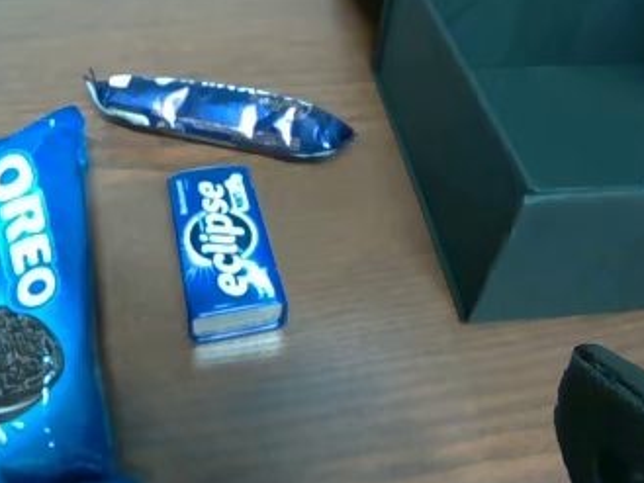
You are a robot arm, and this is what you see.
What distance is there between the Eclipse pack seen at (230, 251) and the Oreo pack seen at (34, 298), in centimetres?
approximately 7.9 centimetres
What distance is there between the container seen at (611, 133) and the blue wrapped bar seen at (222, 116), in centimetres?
approximately 21.9 centimetres
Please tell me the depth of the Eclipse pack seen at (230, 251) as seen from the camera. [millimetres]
approximately 263 millimetres
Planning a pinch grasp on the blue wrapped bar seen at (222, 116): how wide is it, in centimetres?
approximately 3.2 centimetres
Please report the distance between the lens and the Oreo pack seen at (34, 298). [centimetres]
approximately 22.3 centimetres
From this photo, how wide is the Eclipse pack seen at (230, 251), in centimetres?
approximately 3.7 centimetres
